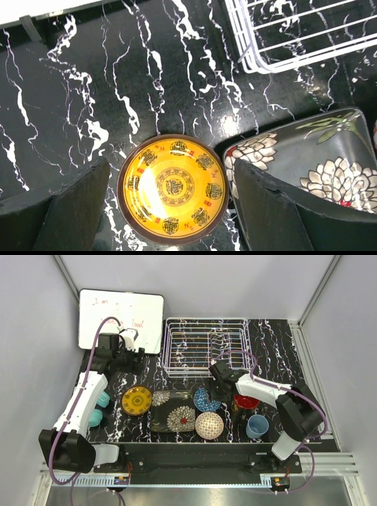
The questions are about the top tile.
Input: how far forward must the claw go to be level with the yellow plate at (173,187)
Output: The yellow plate at (173,187) lies ahead of the gripper tips, along the gripper axis, by 0.079 meters.
